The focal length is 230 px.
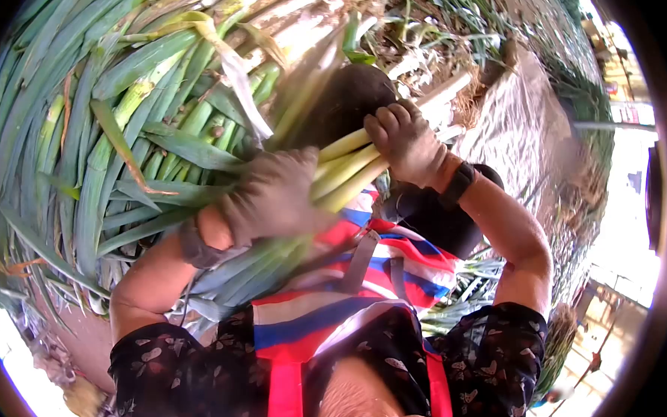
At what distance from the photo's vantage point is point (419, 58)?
2.274 ft

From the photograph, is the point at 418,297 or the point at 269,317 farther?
the point at 418,297

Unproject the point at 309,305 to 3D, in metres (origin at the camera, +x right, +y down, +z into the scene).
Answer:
(-0.025, 0.111, 0.246)

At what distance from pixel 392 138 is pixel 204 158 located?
245 millimetres

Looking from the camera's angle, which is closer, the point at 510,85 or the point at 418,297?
the point at 418,297

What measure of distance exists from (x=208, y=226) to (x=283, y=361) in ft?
0.478

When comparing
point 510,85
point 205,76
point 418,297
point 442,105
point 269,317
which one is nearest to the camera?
point 269,317

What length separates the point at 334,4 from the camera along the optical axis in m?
0.271

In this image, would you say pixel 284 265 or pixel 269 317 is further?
pixel 284 265

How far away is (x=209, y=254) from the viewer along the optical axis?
0.207 m

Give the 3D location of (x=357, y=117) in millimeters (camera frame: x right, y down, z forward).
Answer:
(38, -137, 328)

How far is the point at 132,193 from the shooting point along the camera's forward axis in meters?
0.196

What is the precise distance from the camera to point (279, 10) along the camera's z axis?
0.783ft

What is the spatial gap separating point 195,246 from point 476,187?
0.352m

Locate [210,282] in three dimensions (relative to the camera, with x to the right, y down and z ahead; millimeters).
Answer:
(-182, 113, 296)

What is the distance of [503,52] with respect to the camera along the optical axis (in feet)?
2.505

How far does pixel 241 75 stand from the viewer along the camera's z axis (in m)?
0.230

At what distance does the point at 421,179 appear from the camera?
306mm

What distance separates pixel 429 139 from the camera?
28.7 centimetres

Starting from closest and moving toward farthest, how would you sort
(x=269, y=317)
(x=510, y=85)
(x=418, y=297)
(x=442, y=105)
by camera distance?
1. (x=269, y=317)
2. (x=442, y=105)
3. (x=418, y=297)
4. (x=510, y=85)

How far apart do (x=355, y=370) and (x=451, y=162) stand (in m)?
0.282

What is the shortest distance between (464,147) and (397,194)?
1.284 ft

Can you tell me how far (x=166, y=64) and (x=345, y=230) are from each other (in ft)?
1.112
